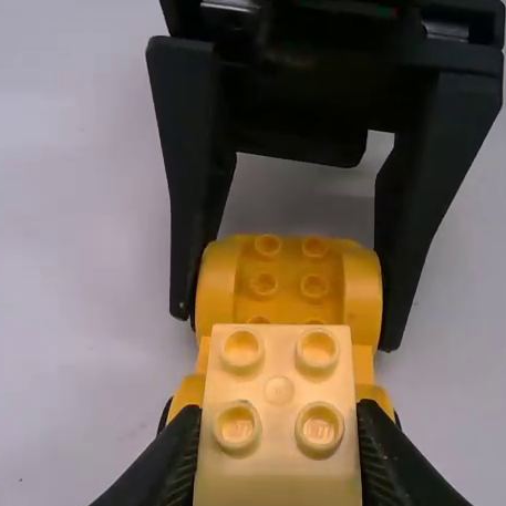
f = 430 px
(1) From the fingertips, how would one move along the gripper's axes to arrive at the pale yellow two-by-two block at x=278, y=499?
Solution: Left 0.1 centimetres, down 0.3 centimetres and back 1.6 centimetres
